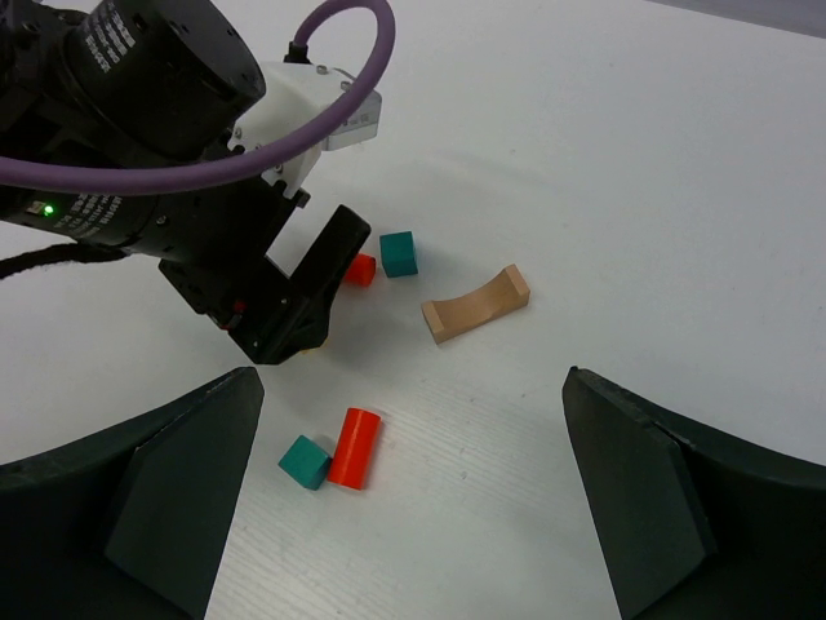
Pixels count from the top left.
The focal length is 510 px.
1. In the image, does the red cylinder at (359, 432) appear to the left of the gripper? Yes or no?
Yes
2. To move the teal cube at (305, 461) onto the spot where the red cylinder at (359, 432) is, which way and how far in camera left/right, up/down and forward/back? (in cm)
right by 3.5, then up by 1.8, then forward by 0.5
